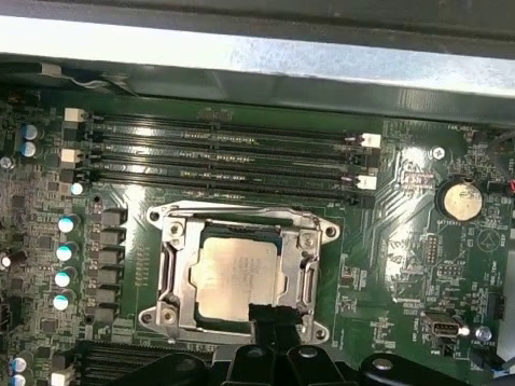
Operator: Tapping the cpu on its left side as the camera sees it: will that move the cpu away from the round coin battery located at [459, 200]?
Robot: no
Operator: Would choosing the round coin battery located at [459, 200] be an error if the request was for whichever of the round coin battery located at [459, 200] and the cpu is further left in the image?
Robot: yes
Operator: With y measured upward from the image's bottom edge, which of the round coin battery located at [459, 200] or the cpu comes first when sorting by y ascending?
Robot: the cpu
